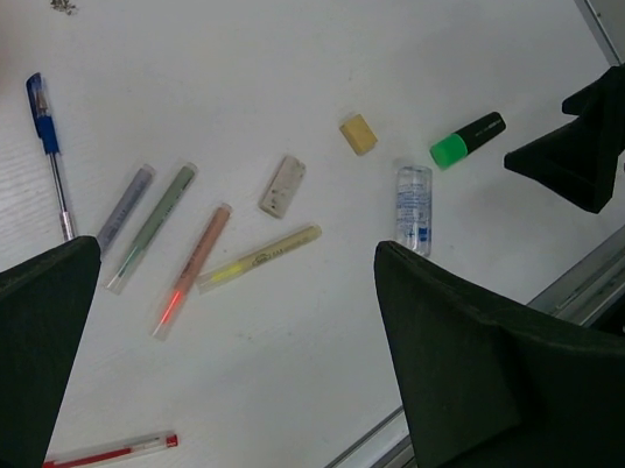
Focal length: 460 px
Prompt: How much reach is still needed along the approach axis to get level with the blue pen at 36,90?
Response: ~20 centimeters

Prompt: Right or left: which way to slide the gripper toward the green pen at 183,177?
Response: left

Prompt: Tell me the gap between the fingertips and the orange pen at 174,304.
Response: ~22 centimeters

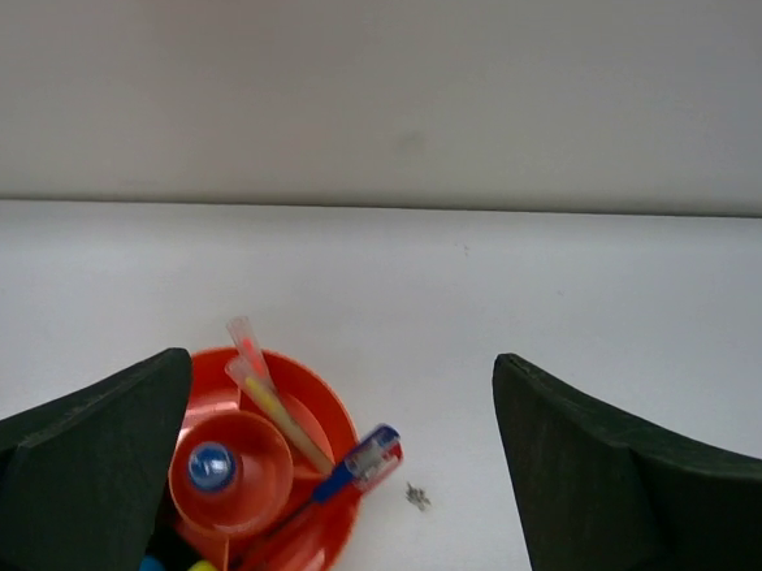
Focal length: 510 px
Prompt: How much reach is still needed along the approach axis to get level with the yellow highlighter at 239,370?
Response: ~8 centimeters

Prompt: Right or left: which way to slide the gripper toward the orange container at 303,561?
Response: left

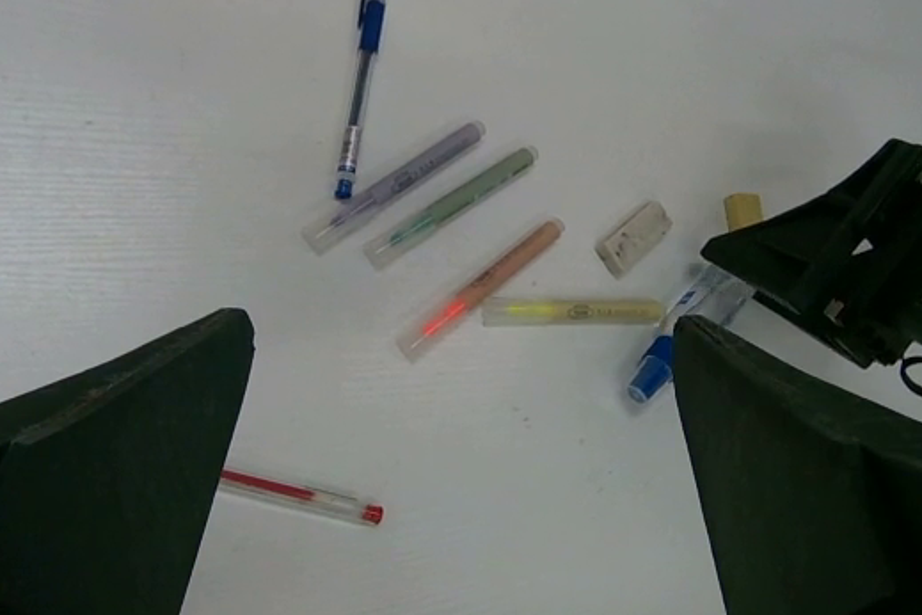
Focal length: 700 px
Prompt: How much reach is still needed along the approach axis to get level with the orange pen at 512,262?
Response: ~15 centimeters

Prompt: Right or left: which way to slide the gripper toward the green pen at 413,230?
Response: left

